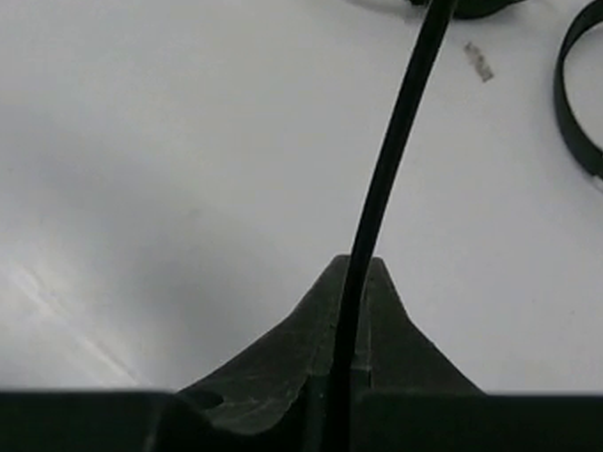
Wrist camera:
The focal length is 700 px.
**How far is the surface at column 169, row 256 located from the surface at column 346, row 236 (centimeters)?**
Roughly 9.2 cm

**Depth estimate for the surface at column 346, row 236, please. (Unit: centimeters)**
Roughly 37.7 cm

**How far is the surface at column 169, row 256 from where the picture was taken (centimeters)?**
Roughly 36.7 cm

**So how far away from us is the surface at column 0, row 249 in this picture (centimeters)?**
Roughly 36.3 cm

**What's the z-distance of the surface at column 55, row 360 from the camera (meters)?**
Roughly 0.341 m

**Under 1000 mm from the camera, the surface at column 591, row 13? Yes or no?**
Yes

